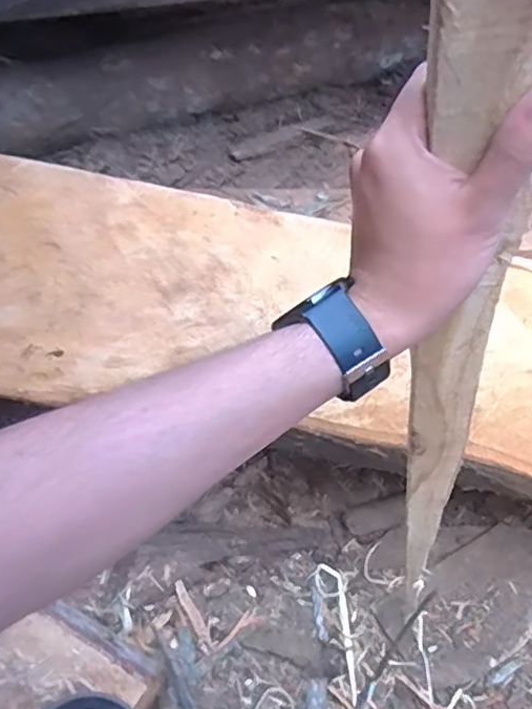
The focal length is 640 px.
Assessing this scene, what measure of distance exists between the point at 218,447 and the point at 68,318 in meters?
0.519

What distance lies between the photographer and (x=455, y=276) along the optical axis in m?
0.297

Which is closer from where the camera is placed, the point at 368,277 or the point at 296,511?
the point at 368,277

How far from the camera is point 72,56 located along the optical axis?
51.08 inches

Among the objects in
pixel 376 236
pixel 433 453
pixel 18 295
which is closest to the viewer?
pixel 376 236

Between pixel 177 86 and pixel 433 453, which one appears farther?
pixel 177 86

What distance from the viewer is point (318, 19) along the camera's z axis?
1.276 meters

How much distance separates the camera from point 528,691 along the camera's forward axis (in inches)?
32.84

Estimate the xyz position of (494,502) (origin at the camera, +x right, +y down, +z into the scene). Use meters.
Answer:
(0.353, 0.230, 0.996)

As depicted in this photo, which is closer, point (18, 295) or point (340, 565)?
point (18, 295)

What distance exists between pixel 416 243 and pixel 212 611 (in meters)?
0.715

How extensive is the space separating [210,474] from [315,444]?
0.495m

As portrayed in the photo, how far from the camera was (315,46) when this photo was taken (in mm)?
1301

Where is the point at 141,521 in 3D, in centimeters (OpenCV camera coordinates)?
(-5.5, 7.4, 27.8)

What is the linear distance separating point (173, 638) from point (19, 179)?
61.4cm

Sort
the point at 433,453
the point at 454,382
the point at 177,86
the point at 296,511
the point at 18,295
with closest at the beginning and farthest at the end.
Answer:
the point at 454,382
the point at 433,453
the point at 18,295
the point at 296,511
the point at 177,86

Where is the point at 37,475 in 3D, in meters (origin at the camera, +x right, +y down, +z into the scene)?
(-0.095, 0.050, 0.261)

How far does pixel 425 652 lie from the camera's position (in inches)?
33.36

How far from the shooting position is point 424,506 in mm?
565

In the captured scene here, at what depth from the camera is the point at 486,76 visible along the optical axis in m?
0.267

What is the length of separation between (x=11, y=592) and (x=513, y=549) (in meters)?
0.856

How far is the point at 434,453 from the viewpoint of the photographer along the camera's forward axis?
496 millimetres

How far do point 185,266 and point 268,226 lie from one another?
0.106m
